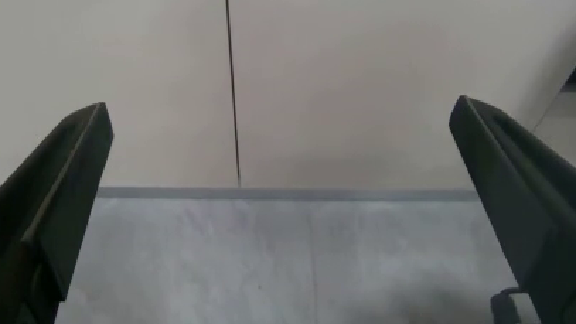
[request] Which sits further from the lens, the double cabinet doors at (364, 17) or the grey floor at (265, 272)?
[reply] the grey floor
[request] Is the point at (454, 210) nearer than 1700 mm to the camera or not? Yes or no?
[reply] yes
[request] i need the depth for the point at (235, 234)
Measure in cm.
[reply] roughly 79.8 cm
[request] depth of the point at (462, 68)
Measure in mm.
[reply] roughly 543 mm
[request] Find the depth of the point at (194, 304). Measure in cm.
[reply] roughly 73.3 cm
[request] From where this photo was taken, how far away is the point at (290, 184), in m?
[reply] roughly 0.713 m
